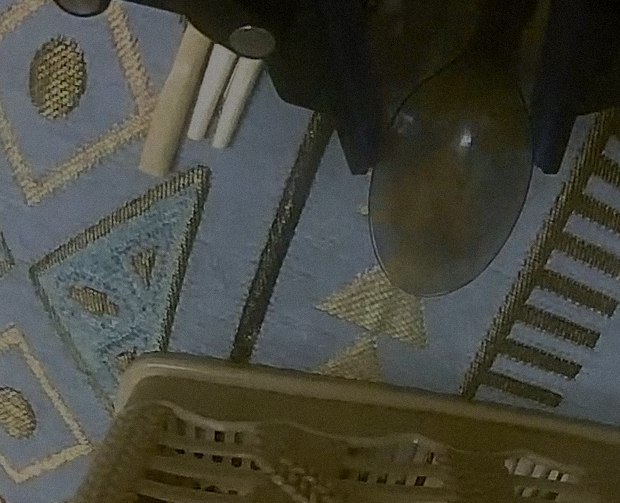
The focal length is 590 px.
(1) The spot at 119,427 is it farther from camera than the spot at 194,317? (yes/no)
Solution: no
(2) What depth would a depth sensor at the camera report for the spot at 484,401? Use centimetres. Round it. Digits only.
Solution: 15
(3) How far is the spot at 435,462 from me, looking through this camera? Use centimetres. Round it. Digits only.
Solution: 13
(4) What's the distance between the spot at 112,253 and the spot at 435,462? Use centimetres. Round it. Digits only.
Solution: 9
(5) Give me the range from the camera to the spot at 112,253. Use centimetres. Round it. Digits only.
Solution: 14
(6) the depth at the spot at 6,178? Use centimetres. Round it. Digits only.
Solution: 14
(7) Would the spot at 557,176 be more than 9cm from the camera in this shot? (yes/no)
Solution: yes
